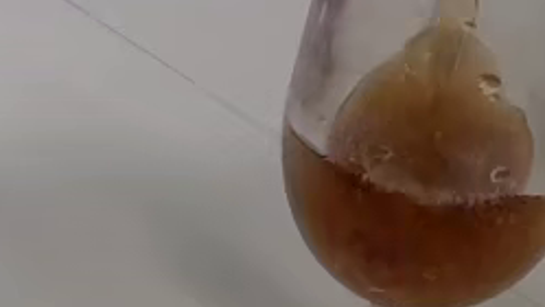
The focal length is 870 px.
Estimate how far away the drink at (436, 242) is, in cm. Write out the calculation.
Physical span ≈ 5.2 cm
Opposite edges: (292, 205), (531, 268)
Span in the image = √((531 − 292)² + (268 − 205)²) = 247 px
Distance = focal length × physical span ÷ span in the image = 870 × 5.2 ÷ 247 = 18.3 cm
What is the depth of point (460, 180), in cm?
16.9
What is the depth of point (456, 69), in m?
0.166
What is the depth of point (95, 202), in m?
0.370
